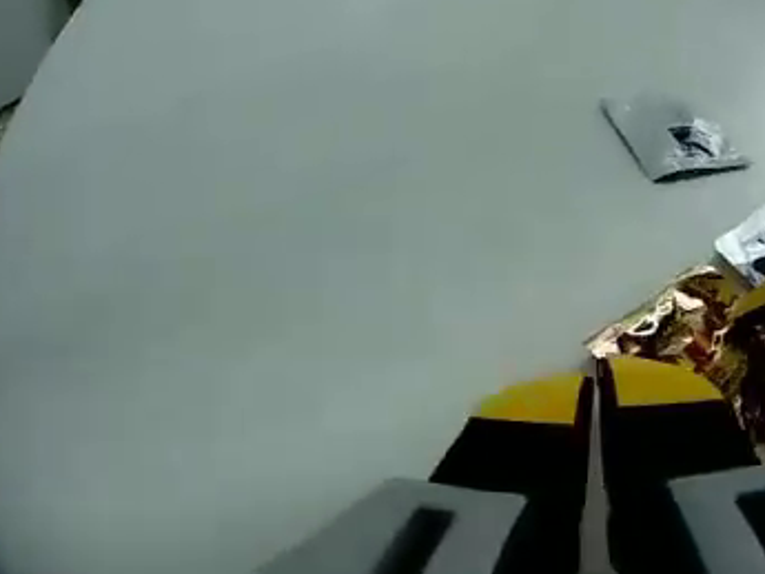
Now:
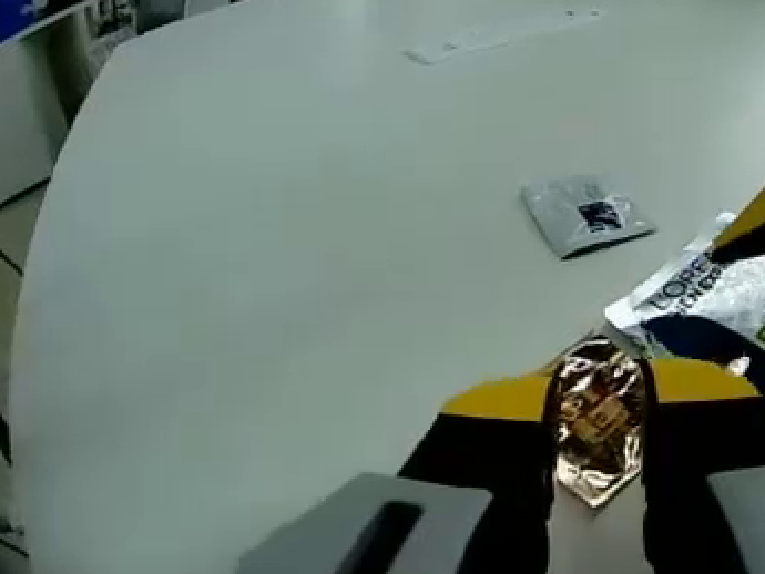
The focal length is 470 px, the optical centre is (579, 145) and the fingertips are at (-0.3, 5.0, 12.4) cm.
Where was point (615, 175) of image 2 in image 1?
[698, 101]
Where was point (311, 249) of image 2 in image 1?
[337, 145]
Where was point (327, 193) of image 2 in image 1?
[359, 86]
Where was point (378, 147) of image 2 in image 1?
[423, 43]
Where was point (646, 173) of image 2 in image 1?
[725, 107]
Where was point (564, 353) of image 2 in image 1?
[667, 289]
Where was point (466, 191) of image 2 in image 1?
[533, 96]
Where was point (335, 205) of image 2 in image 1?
[370, 98]
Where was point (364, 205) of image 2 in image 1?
[406, 100]
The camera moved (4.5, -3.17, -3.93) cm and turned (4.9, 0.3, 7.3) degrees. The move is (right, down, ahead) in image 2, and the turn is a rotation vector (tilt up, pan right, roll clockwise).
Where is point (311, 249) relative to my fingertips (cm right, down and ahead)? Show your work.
In image 1: (337, 145)
Lens distortion: too large to triangulate
Depth by eye: about 23.5 cm
Right of the camera: about -15.5 cm
Down from the camera: about 6.0 cm
From the fingertips = (right, down, depth) - fingertips = (-15.5, 6.0, 23.5) - (-0.3, 5.0, 12.4) = (-15.2, 1.0, 11.1) cm
Is that point where the fingertips would close? no
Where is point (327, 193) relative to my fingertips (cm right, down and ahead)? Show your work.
In image 1: (359, 86)
Lens distortion: too large to triangulate
Depth by eye: about 27.8 cm
Right of the camera: about -16.8 cm
Down from the camera: about 3.2 cm
From the fingertips = (right, down, depth) - fingertips = (-16.8, 3.2, 27.8) - (-0.3, 5.0, 12.4) = (-16.5, -1.8, 15.4) cm
Is that point where the fingertips would close? no
